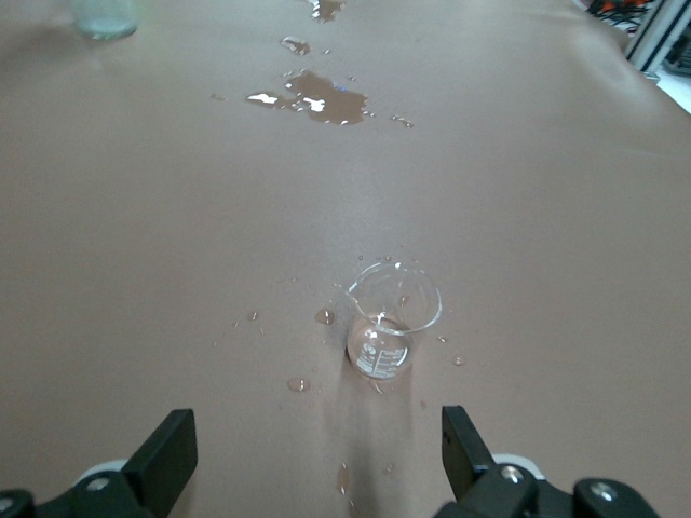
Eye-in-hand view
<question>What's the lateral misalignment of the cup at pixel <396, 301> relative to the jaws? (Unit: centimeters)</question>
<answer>That's 4.8 cm right.</answer>
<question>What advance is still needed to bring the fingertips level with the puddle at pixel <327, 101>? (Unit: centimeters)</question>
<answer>35.1 cm forward.</answer>
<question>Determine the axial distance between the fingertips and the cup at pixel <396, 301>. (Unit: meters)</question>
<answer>Around 0.147 m forward.</answer>
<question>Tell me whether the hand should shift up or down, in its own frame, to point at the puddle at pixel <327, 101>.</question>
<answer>Go up.</answer>
